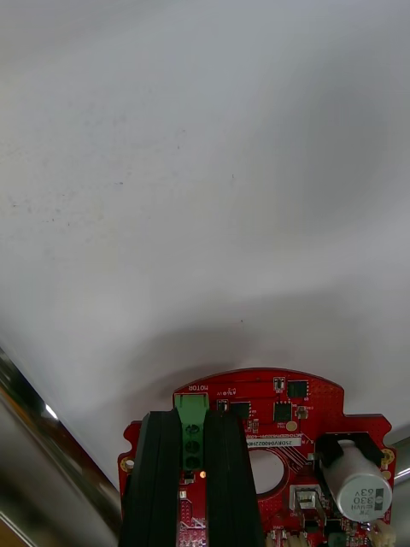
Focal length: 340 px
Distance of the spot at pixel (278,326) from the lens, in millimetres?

About 119 mm.

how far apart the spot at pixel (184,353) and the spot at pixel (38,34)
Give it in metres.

About 0.101 m.

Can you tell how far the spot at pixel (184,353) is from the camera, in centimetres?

About 11.8 cm.

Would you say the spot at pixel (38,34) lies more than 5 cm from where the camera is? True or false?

True.

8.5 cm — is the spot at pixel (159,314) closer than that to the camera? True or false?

False.

